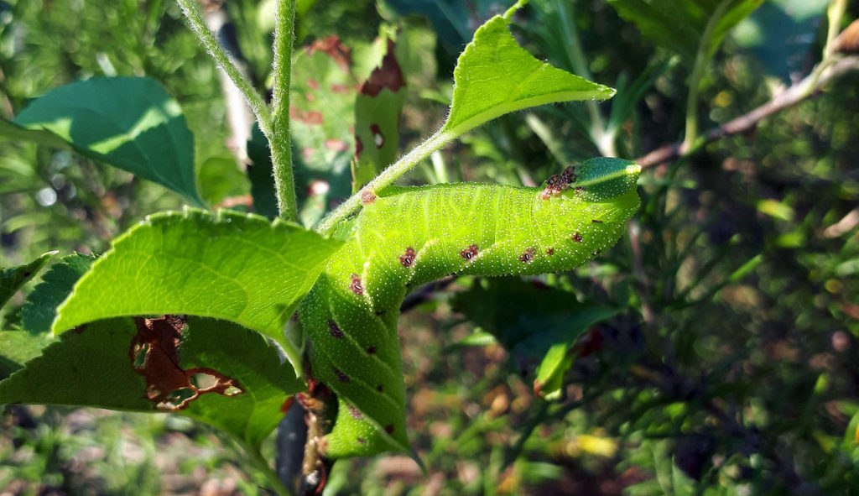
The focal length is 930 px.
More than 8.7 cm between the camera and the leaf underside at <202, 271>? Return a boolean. true
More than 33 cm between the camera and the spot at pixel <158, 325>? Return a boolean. false
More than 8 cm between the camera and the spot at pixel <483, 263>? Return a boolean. true
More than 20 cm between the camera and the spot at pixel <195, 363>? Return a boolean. false
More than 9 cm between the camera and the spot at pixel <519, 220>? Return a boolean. true
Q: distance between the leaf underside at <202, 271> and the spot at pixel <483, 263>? About 0.043 m, straight-line.
